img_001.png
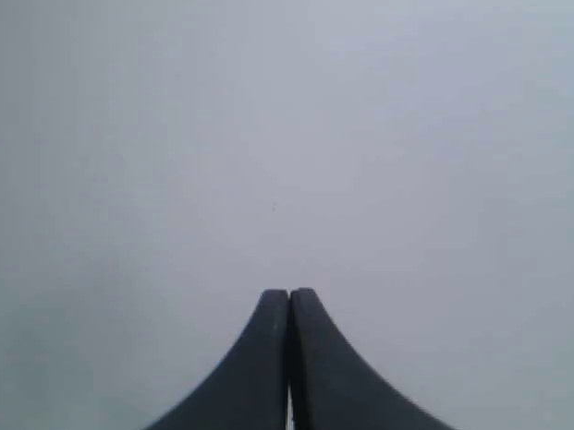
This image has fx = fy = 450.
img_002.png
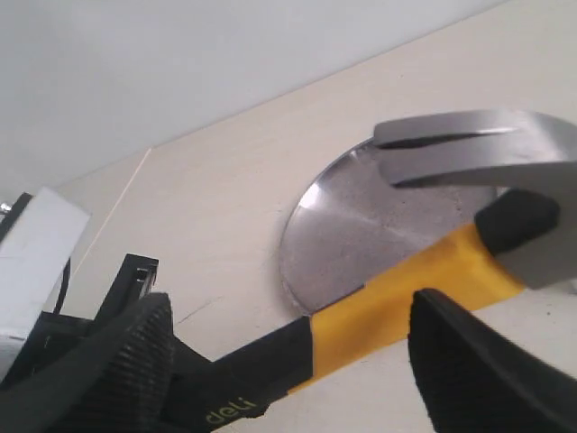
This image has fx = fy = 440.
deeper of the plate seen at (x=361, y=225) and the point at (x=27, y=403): the plate seen at (x=361, y=225)
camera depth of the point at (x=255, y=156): 58.3 centimetres
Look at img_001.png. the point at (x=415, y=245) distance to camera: 39.8 centimetres
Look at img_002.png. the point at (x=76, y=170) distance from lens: 96.7 centimetres
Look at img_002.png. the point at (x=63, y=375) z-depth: 7.6 centimetres
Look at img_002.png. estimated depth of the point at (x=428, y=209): 35.6 centimetres
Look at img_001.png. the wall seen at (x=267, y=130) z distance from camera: 40.1 centimetres
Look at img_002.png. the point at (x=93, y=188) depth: 91.0 centimetres
